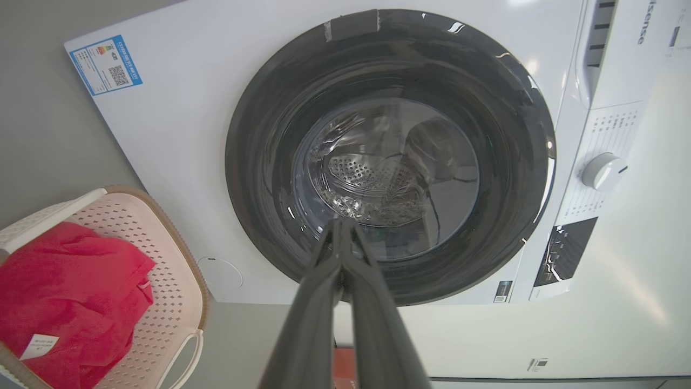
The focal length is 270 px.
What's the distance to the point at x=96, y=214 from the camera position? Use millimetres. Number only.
380
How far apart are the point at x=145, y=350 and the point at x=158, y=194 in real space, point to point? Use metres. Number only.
0.268
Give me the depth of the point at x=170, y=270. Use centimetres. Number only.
45.5
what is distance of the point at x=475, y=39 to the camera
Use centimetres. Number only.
28.6
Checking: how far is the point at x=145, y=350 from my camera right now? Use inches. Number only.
16.5
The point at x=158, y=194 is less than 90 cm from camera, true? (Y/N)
Y.
